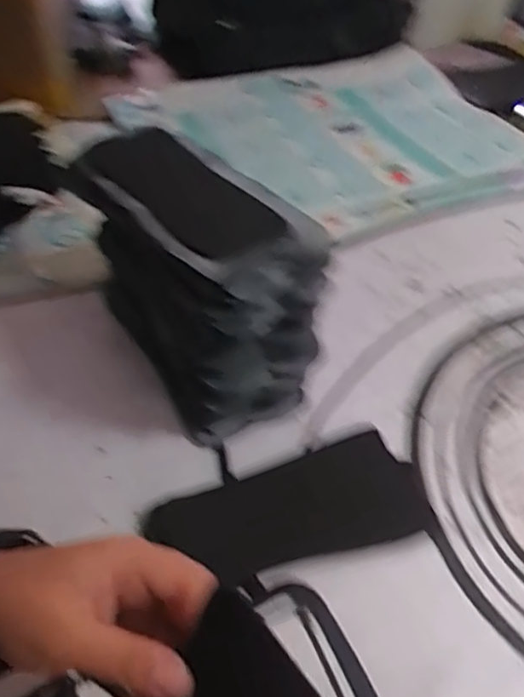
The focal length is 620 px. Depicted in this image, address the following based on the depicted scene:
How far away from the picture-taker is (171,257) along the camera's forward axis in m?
0.412

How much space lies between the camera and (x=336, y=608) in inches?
16.09

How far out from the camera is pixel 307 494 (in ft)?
1.508

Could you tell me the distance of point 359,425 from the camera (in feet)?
1.651

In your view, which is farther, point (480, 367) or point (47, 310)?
point (47, 310)

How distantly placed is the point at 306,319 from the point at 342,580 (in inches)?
7.04

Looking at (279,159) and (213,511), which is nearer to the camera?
(213,511)

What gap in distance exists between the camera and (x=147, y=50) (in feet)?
3.791

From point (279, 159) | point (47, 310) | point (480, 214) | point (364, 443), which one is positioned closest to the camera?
point (364, 443)

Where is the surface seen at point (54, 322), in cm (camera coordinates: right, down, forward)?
(-20.8, -2.6, 61.7)

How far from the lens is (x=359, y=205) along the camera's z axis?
0.739m

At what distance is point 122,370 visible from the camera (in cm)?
57.5

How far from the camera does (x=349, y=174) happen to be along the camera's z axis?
84.7 cm

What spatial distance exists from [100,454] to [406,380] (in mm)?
268

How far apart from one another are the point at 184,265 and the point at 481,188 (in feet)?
1.725

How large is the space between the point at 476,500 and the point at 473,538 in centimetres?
3.1

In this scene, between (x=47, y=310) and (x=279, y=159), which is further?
(x=279, y=159)

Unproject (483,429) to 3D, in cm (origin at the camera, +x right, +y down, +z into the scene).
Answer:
(18.1, 6.6, 51.0)

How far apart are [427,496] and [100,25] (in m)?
1.165

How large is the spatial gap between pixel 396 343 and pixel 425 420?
94 mm

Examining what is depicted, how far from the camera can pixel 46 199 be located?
0.708 m

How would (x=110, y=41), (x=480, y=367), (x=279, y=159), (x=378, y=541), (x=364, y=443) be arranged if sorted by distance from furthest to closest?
(x=110, y=41)
(x=279, y=159)
(x=480, y=367)
(x=364, y=443)
(x=378, y=541)

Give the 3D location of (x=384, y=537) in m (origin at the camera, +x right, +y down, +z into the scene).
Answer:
(0.086, 0.133, 0.438)
